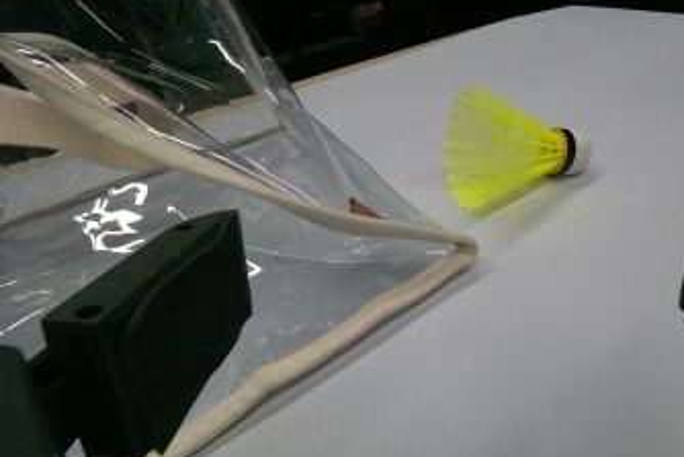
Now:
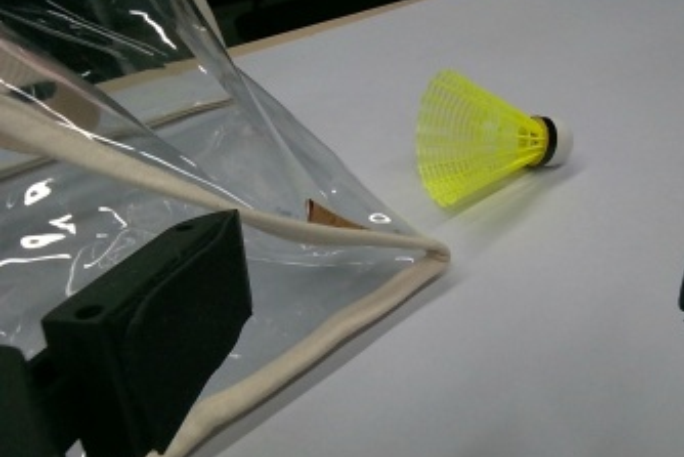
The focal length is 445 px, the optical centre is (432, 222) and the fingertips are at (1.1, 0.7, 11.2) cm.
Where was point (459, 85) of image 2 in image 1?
[484, 101]
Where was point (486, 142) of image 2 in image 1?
[509, 152]
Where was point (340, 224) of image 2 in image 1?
[379, 218]
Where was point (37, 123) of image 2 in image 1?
[134, 131]
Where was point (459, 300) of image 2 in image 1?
[486, 290]
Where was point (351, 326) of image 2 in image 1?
[387, 309]
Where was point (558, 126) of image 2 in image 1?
[576, 136]
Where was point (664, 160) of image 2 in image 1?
[679, 167]
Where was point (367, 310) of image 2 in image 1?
[402, 296]
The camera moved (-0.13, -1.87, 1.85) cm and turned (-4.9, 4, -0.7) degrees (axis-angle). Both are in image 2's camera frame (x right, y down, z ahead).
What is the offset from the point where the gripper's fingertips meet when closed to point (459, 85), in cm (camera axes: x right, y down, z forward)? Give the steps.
Match in image 1: (484, 101)
Lens distortion: small
Without the rotation = (484, 101) rotated by (4.9, -4, 0.7) degrees = (455, 60)
Parallax in y = 60 - 85 = -25 px
Pixels from centre = 60 - 222 = -162 px
Depth = (focal length * move down - pixels from centre * move ahead) / parallax = (445 * (-1.87) - (-162) * 1.85) / (-25) = (-832.15 - (-299.7)) / (-25) = -532.45 / (-25) = 21.3 cm
Right of the camera = (x - centre x) * depth / focal length = (459 - 432) * 21.3 / 445 = 1.3 cm
Down from the camera = (y - centre y) * depth / focal length = (85 - 222) * 21.3 / 445 = -6.6 cm
From the fingertips = (right, down, depth) - fingertips = (1.3, -6.6, 21.3) - (1.1, 0.7, 11.2) = (0.2, -7.3, 10.1) cm
Between the fingers? no
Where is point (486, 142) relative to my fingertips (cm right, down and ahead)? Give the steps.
Match in image 1: (509, 152)
Lens distortion: small
Without the rotation = (509, 152) rotated by (4.9, -4, 0.7) degrees = (479, 114)
Parallax in y = 114 - 142 = -28 px
Pixels from centre = 114 - 222 = -108 px
Depth = (focal length * move down - pixels from centre * move ahead) / parallax = (445 * (-1.87) - (-108) * 1.85) / (-28) = (-832.15 - (-199.8)) / (-28) = -632.35 / (-28) = 22.6 cm
Right of the camera = (x - centre x) * depth / focal length = (486 - 432) * 22.6 / 445 = 2.7 cm
Down from the camera = (y - centre y) * depth / focal length = (142 - 222) * 22.6 / 445 = -4.1 cm
From the fingertips = (right, down, depth) - fingertips = (2.7, -4.1, 22.6) - (1.1, 0.7, 11.2) = (1.6, -4.8, 11.4) cm
Between the fingers? no
